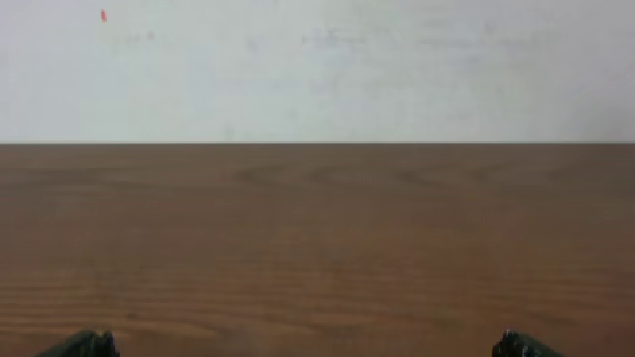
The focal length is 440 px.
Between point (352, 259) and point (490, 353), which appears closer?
point (490, 353)

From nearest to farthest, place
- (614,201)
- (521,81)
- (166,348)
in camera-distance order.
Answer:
1. (166,348)
2. (614,201)
3. (521,81)

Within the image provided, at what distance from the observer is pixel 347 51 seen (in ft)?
1.879

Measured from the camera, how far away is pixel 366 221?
0.451m

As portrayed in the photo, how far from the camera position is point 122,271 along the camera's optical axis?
36.3cm

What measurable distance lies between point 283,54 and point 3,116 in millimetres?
378

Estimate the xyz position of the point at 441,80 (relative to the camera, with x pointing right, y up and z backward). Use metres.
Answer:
(0.167, 0.132, -0.603)

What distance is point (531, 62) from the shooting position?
607 millimetres

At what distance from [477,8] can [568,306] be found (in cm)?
38.3

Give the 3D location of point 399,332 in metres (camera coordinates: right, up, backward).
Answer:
(0.061, -0.114, -0.320)

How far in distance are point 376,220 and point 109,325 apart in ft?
0.865

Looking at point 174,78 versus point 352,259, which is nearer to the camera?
point 352,259

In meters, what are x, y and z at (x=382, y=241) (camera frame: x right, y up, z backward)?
(0.062, -0.061, -0.421)

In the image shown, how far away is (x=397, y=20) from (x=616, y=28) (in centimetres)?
30.2

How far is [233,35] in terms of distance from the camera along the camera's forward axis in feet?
1.801

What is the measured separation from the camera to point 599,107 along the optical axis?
0.651m

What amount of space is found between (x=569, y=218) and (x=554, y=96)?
0.236 metres

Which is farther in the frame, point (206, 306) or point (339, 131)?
point (339, 131)

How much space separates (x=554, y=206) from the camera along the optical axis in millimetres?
496

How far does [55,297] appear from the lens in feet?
1.092

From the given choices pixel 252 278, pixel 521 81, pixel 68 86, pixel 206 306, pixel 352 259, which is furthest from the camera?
pixel 521 81

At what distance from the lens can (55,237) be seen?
1.314ft

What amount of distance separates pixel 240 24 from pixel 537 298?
439mm
